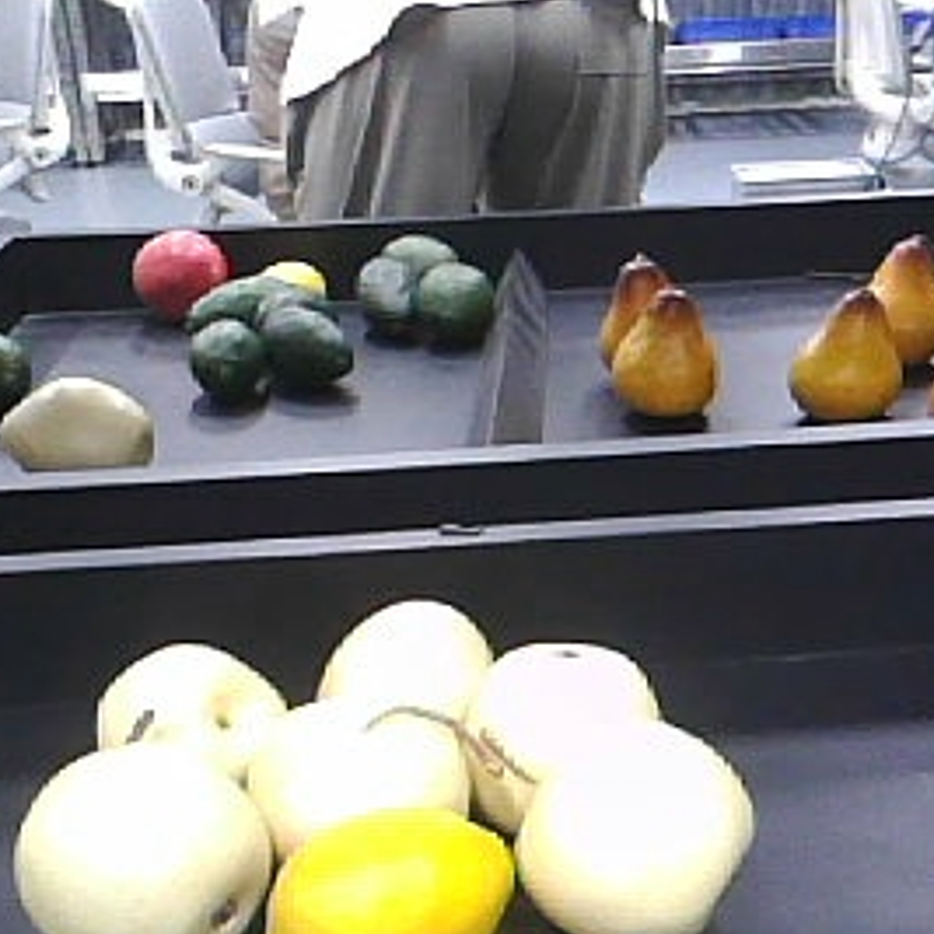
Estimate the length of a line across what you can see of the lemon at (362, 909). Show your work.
Actual size ~ 8.1 cm
Opposite edges: (267, 909), (505, 909)
Size in pixels = 505 - 267 = 238 px
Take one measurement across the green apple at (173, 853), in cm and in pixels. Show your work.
Actual size ~ 8.3 cm
Opposite edges: (23, 897), (262, 828)
Size in pixels = sqrt((262 - 23)**2 + (897 - 828)**2) = 249 px
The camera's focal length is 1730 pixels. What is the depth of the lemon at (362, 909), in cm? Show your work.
Distance from the camera = focal length * actual size / size in pixels = 1730 * 8.1 / 238 = 58.9 cm
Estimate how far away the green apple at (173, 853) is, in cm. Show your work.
Distance from the camera = focal length * actual size / size in pixels = 1730 * 8.3 / 249 = 57.7 cm
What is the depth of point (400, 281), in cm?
146.7
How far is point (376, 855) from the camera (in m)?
0.586
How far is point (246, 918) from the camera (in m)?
0.626
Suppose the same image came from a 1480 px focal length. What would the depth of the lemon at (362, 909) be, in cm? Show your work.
Distance from the camera = focal length * actual size / size in pixels = 1480 * 8.1 / 238 = 50.4 cm
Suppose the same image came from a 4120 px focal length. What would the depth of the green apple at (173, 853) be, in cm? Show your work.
Distance from the camera = focal length * actual size / size in pixels = 4120 * 8.3 / 249 = 137.3 cm
